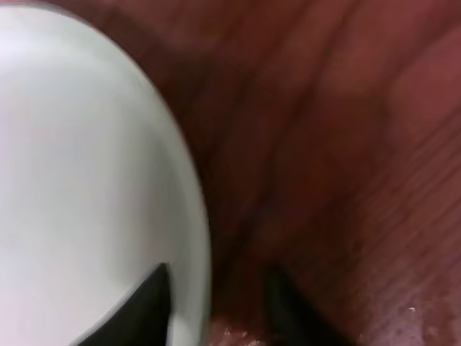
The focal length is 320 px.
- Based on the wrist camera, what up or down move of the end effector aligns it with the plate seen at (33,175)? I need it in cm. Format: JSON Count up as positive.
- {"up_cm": 1.3}
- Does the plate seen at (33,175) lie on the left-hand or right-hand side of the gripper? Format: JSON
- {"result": "left"}
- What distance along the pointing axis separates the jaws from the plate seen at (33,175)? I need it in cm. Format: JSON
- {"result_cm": 5.4}
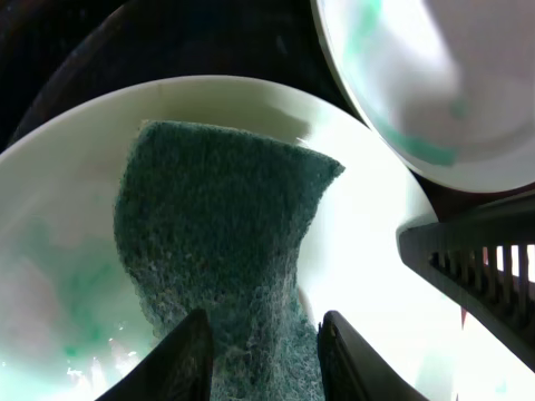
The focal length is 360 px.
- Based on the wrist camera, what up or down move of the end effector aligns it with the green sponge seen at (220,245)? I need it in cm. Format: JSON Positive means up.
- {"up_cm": 0.8}
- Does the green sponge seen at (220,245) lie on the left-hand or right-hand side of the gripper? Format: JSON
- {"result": "left"}
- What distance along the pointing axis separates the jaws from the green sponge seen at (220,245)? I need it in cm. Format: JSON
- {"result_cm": 2.7}
